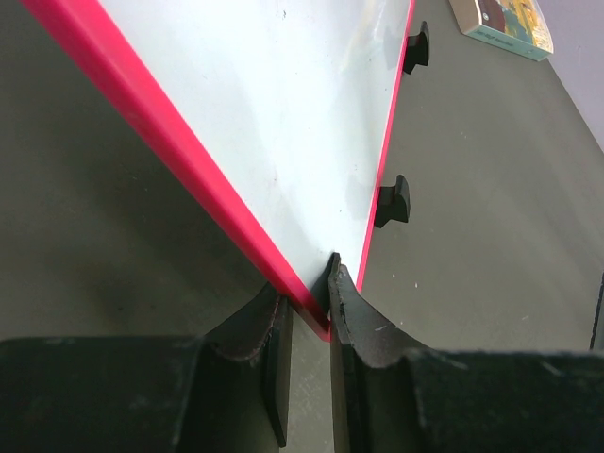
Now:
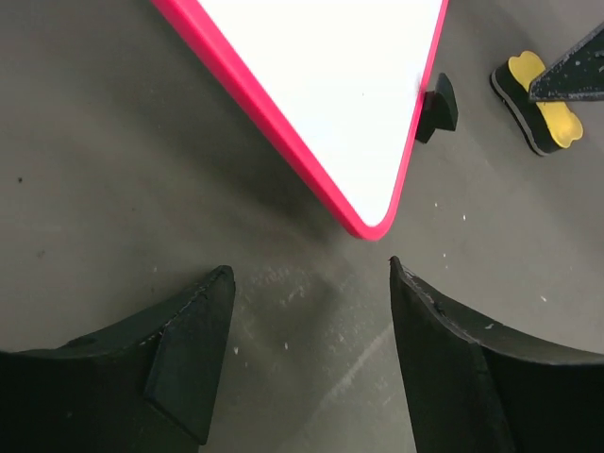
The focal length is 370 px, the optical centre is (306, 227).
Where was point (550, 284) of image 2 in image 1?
[482, 337]
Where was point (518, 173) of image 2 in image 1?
[456, 237]
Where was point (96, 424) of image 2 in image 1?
on the gripper
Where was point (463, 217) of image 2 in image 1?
[415, 283]
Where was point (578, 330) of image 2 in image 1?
hidden
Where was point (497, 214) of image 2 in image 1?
[441, 277]
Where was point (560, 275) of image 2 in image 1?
[489, 328]
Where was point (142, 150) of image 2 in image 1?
[123, 241]
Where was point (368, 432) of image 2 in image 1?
out of view
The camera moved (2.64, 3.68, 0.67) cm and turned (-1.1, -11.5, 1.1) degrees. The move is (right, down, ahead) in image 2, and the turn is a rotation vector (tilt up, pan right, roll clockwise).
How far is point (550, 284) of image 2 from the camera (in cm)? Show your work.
Match in image 1: (482, 337)
Lens distortion: small
Corrected for the turn = (482, 337) rotated by (1.1, 11.5, -1.1) degrees = (585, 338)
Shift in y = 338 - 284 = 54 px
Pixels from centre = 338 - 227 = 111 px
Depth = (focal length * move down - pixels from centre * move ahead) / shift = (370 * 3.68 - 111 * 0.67) / 54 = (1361.6 - 74.37) / 54 = 1287.23 / 54 = 23.8 cm
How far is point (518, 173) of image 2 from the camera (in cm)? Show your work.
Match in image 1: (456, 237)
Lens distortion: small
Corrected for the turn = (456, 237) rotated by (1.1, 11.5, -1.1) degrees = (552, 227)
Shift in y = 227 - 173 = 54 px
Pixels from centre = 227 - 227 = 0 px
Depth = (focal length * move down - pixels from centre * move ahead) / shift = (370 * 3.68 - 0 * 0.67) / 54 = (1361.6 - 0) / 54 = 1361.6 / 54 = 25.2 cm
